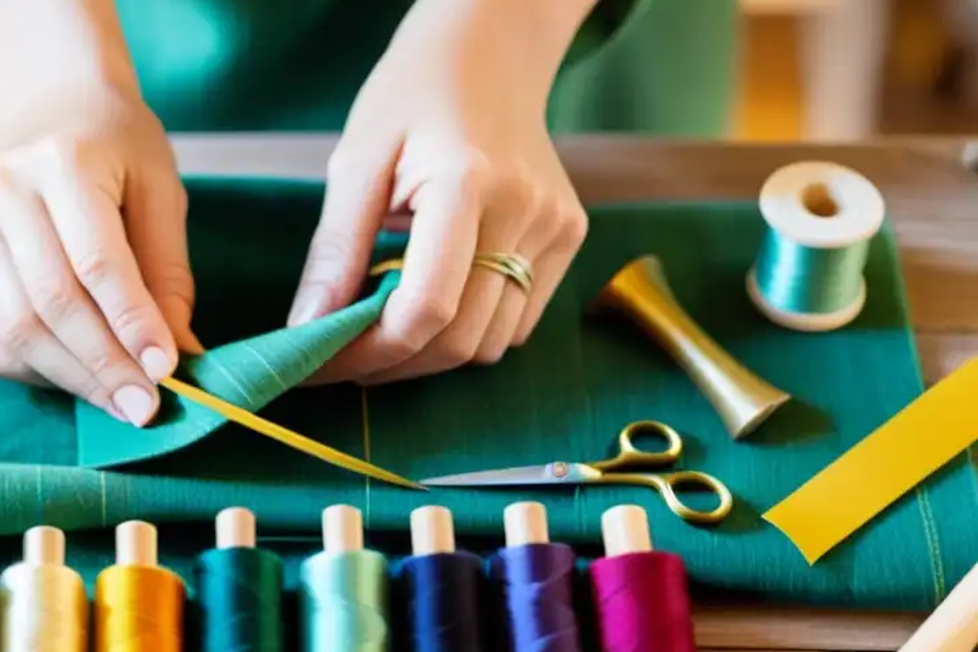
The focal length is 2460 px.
[request] What distance is the brass tool from the camera at, in cm?
[reply] approx. 90.1 cm
[request] So how long's the gold scissors, in cm?
[reply] approx. 10.9 cm
[request] Depth reading at the yellow ribbon seen at (283, 434), in cm?
[reply] approx. 86.2 cm
[request] At what distance from the camera does the teal thread spool seen at (346, 647) appear, in cm?
[reply] approx. 81.0 cm
